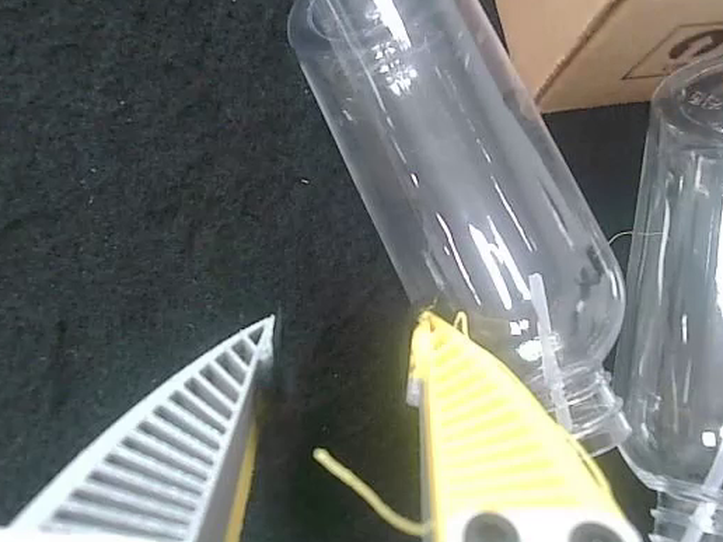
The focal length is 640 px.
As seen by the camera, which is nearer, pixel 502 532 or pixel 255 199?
pixel 502 532

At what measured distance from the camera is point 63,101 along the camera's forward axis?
16.8 centimetres

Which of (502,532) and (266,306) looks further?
(266,306)

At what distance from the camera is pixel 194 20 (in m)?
0.178

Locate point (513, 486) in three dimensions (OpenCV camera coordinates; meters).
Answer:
(0.020, 0.028, 0.085)

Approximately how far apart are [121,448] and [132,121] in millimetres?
99

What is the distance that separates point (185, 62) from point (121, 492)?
122mm

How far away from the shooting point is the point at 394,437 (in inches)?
6.12

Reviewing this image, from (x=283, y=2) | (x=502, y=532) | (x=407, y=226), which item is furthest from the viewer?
(x=283, y=2)

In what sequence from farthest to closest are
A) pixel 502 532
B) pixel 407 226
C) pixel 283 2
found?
1. pixel 283 2
2. pixel 407 226
3. pixel 502 532

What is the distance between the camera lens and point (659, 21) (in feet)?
0.458

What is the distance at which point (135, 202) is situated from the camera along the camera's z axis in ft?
0.535

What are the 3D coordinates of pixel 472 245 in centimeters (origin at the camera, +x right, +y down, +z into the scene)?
(2.3, -0.5, 13.4)

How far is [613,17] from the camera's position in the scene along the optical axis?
0.444ft

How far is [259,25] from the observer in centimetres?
18.0

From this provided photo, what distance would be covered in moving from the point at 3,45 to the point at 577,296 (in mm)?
161

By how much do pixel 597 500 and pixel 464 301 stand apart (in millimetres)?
57

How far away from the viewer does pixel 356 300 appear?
16.3cm

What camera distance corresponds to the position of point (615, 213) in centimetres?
18.0

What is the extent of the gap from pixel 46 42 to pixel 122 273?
7.0 cm

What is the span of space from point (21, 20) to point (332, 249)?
0.108 metres

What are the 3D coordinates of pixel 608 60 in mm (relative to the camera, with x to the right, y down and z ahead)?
(60, -51, 154)
